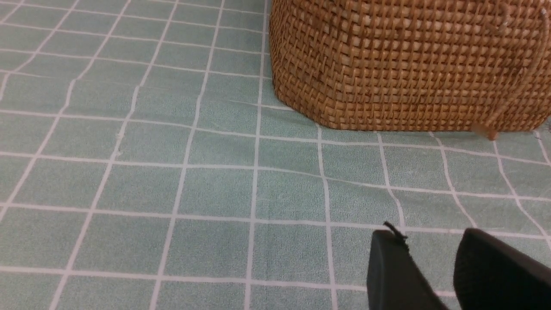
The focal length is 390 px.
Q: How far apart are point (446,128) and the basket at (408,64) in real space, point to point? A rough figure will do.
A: 3 inches
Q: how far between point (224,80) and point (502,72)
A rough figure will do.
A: 8 inches
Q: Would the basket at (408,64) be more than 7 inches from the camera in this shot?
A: yes
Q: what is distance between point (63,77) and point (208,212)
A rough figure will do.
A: 7 inches
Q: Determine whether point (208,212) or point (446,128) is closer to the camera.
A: point (208,212)
